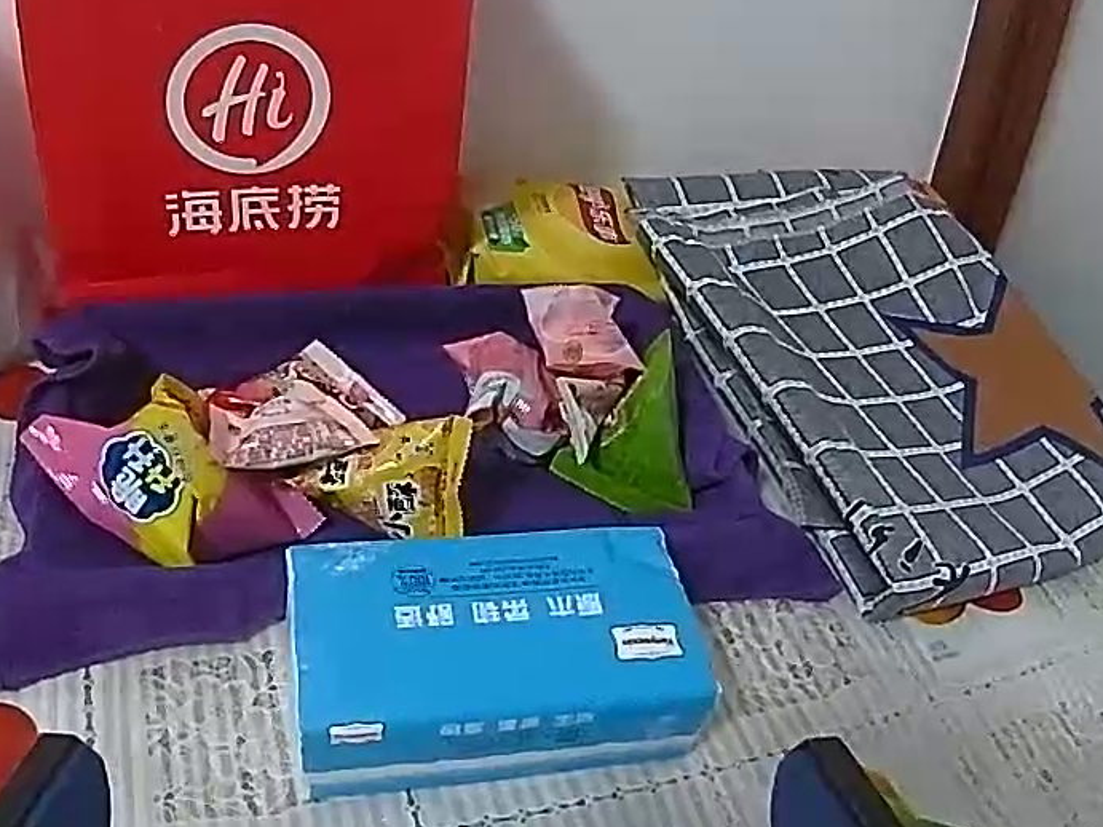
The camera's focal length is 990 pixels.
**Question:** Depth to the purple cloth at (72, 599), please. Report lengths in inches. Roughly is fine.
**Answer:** 15

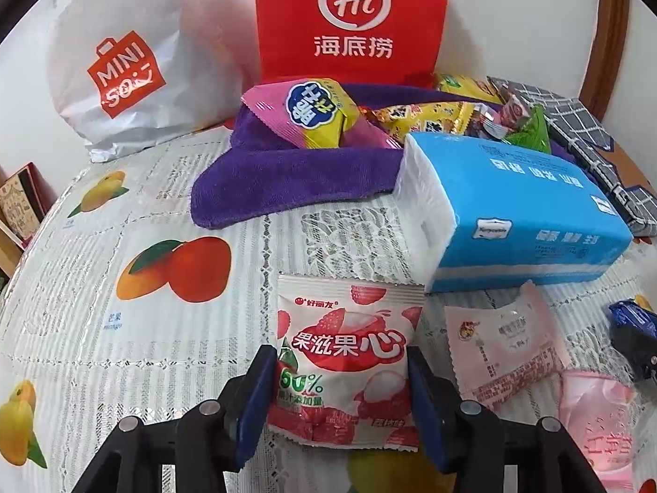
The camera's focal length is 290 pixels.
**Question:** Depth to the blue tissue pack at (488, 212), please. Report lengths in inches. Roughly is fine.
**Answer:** 4

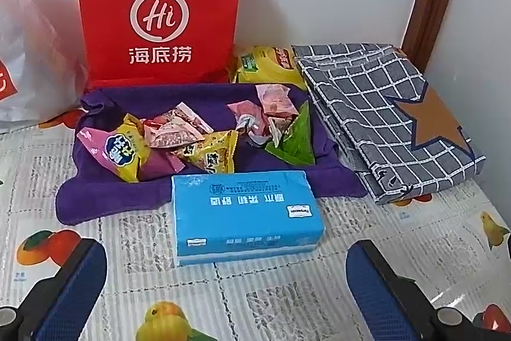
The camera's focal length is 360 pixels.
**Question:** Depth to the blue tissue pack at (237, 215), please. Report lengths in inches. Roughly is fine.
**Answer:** 14

